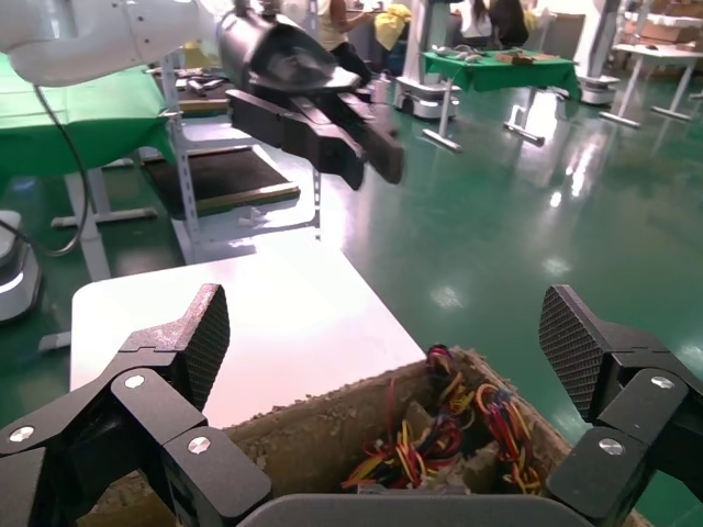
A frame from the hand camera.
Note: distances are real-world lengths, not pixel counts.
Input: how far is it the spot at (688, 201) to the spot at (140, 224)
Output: 312.8 centimetres
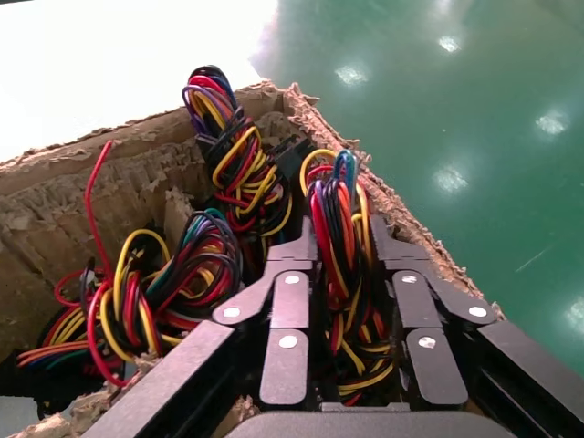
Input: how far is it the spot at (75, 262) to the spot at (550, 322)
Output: 115.7 centimetres
